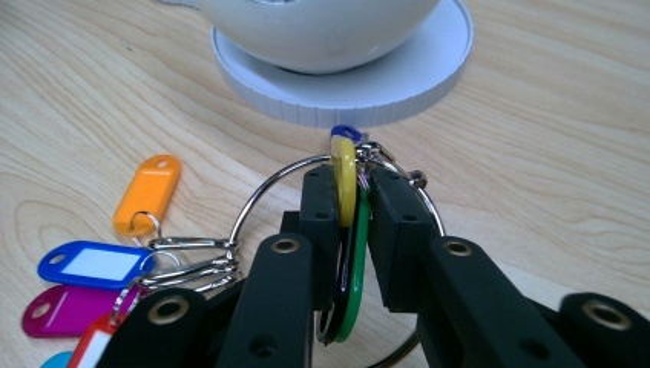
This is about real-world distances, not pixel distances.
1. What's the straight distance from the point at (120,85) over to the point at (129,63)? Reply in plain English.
~0.8in
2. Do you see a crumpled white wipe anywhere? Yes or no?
no
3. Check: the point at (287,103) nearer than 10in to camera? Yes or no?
yes
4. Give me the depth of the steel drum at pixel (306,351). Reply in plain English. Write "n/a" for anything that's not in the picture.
n/a
